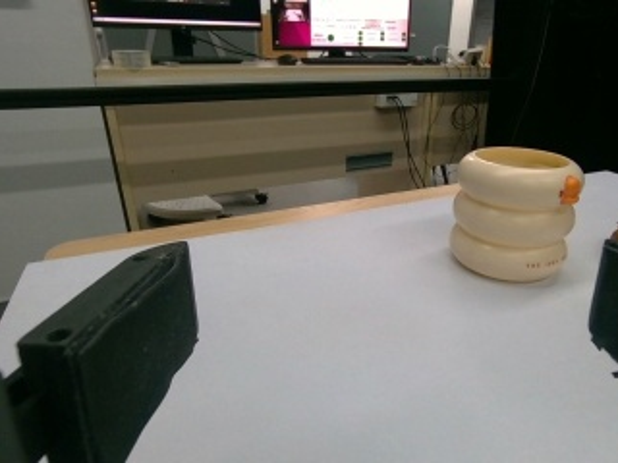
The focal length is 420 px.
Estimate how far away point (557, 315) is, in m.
0.32
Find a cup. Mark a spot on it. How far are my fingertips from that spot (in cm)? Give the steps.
Where the fingertips would meet: pixel (382, 259), depth ~ 11.4 cm
Cup: pixel (516, 211), depth ~ 33.3 cm
Ahead = object depth - fingertip depth = 33.3 - 11.4 = 21.9 cm
Right of the fingertips ~ 12.6 cm
Down from the fingertips ~ -2.4 cm
Distance = sqrt(ahead**2 + right**2 + down**2) = sqrt(21.9**2 + 12.6**2 + (-2.4)**2) = 25.4 cm
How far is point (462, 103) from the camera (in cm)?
178.7
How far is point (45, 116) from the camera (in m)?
1.17
